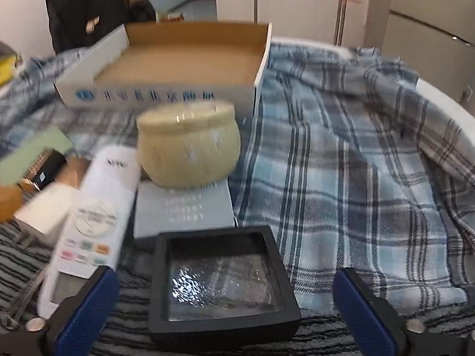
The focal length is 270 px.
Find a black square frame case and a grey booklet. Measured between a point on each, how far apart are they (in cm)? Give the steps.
Black square frame case: pixel (219, 285), depth ≈ 15.6 cm
Grey booklet: pixel (180, 209), depth ≈ 16.9 cm
Difference in the image plane ≈ 5.2 cm
Depth difference = 16.9 - 15.6 = 1.3 cm
Straight-line distance = √(difference in the image plane² + depth difference²) = √(5.2² + 1.3²) = 5.4 cm
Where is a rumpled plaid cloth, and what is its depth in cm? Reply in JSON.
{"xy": [355, 164], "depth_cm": 19.5}
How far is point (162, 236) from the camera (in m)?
0.155
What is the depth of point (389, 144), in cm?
22.7
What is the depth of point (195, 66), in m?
0.320
